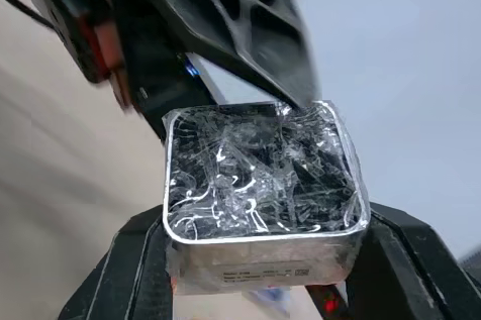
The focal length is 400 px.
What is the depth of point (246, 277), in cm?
9.1
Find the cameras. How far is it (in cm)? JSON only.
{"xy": [257, 193], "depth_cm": 8.8}
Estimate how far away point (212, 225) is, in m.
0.08
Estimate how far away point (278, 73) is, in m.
0.10
